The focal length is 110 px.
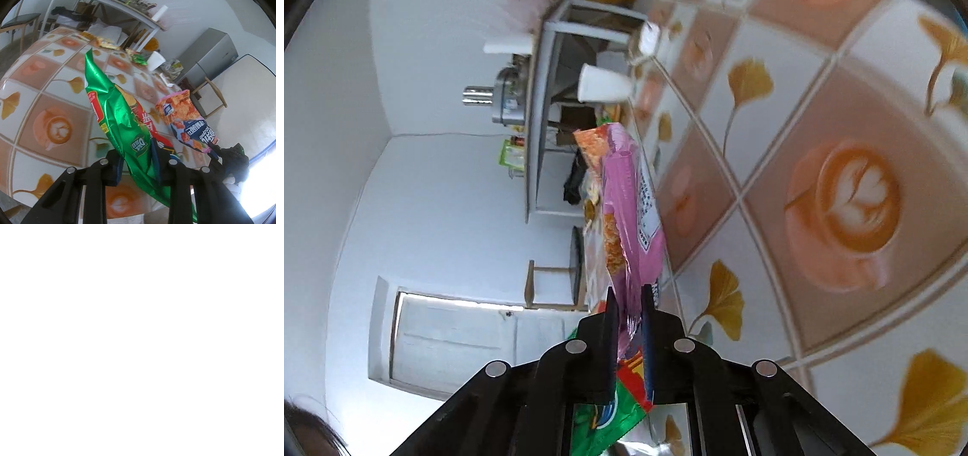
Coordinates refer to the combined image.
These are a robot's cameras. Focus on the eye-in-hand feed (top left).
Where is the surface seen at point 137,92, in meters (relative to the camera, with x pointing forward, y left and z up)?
(0.311, 0.001, 0.057)

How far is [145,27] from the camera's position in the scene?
1487 millimetres

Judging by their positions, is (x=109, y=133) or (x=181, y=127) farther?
(x=181, y=127)

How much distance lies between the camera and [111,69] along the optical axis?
0.302 m

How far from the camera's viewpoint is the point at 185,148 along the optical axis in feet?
0.968

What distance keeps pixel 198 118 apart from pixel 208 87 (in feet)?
5.535

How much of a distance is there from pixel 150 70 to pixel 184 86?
3.485 ft

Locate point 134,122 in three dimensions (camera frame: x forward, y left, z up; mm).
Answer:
(114, 4, -11)

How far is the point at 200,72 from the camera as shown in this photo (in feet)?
5.187

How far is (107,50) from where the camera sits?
372 mm

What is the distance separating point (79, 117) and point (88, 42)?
33.7 centimetres

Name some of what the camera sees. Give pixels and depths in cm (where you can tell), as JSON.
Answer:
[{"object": "white paper cup", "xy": [156, 60], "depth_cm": 46.5}, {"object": "grey cabinet", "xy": [213, 54], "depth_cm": 130.1}, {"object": "white shelf table", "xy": [136, 15]}, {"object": "tiled table", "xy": [52, 102], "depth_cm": 13.6}, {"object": "pink snack bag", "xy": [186, 120], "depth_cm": 27.1}, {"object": "green chip bag", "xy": [118, 116], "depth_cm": 10.7}]

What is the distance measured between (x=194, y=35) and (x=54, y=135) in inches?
96.91

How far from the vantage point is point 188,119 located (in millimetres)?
269

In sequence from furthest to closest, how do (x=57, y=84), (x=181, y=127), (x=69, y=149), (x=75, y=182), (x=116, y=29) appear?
1. (x=116, y=29)
2. (x=181, y=127)
3. (x=57, y=84)
4. (x=69, y=149)
5. (x=75, y=182)

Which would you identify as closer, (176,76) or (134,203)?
(134,203)

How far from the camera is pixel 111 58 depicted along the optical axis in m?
0.350

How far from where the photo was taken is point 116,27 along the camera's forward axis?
3.506 ft
